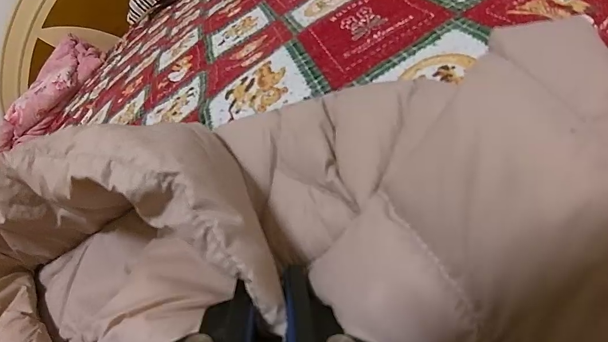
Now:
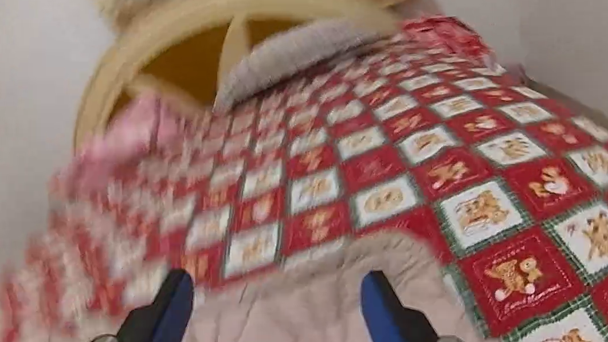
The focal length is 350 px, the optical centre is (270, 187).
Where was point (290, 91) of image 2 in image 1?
out of view
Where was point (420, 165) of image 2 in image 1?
out of view
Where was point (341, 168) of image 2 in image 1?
[269, 0]
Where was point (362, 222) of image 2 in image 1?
[305, 25]
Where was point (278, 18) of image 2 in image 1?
out of view
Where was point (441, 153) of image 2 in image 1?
out of view
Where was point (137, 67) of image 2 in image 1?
[45, 12]
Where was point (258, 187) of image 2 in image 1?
[174, 56]
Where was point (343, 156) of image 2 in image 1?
out of view
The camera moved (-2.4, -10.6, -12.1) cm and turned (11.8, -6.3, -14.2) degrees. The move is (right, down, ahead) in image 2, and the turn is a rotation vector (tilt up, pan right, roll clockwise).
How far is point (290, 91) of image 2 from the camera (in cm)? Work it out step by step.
Same point in image 1: out of view, so can't triangulate
Depth by eye ≈ 112.3 cm
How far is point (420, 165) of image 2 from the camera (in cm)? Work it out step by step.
Same point in image 1: out of view, so can't triangulate
Depth by eye ≈ 44.9 cm
